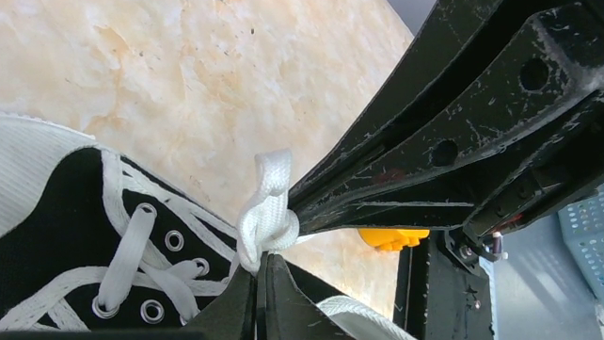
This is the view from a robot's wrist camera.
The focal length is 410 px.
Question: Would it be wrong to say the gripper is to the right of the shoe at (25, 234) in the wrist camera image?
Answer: no

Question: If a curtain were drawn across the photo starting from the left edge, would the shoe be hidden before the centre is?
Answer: yes

